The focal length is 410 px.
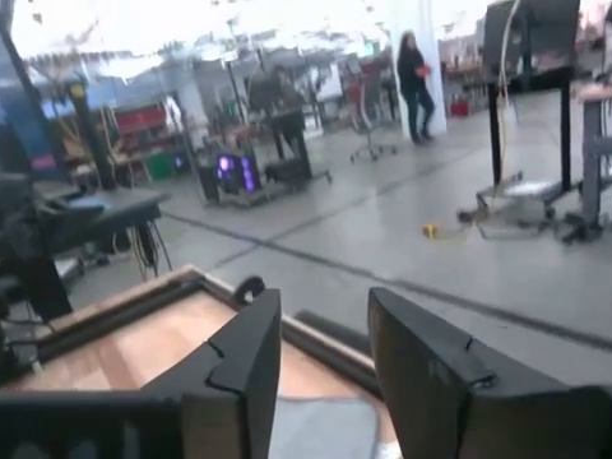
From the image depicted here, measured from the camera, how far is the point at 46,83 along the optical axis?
1265 mm

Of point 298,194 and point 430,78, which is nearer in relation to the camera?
point 298,194

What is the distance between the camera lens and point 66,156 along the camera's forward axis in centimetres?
89.4

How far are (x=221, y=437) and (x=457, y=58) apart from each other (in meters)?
6.13

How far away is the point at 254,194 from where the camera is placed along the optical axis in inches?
191.66

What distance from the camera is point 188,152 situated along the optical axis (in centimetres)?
525.5

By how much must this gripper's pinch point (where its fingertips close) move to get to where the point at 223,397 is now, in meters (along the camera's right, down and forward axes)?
(-0.016, 0.003, -0.055)

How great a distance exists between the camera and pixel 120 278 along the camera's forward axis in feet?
10.55

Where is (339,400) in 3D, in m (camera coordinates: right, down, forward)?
(0.036, 0.186, 0.450)

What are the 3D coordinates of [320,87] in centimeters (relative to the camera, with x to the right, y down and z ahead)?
(18.8, -191.5, 558.6)

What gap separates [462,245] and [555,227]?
1.894 ft

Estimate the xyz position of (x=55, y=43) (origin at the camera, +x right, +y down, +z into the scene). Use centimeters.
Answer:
(-288.7, -213.8, 457.4)

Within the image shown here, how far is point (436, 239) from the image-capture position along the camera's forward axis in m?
2.96

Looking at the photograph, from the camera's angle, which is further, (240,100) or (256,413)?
(240,100)

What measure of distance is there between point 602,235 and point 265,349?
300.4 cm

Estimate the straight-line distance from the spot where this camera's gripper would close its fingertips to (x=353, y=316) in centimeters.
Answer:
219.4

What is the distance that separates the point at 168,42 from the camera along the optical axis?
4988mm

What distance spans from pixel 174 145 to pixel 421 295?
3.99 metres

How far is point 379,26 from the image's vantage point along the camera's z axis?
18.209 ft

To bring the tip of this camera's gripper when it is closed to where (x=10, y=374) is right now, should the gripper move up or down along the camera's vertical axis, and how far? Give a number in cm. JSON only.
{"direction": "down", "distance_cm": 21.4}

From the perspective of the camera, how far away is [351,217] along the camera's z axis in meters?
3.77

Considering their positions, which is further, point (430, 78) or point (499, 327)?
point (430, 78)

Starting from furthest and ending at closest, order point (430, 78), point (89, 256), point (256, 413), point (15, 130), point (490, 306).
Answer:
point (430, 78)
point (89, 256)
point (490, 306)
point (15, 130)
point (256, 413)

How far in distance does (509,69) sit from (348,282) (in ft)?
5.67

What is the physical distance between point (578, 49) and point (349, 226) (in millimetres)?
1946

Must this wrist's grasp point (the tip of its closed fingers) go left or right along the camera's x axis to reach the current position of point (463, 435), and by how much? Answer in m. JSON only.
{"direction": "right", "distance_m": 0.019}

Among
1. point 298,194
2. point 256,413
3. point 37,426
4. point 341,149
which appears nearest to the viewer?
point 37,426
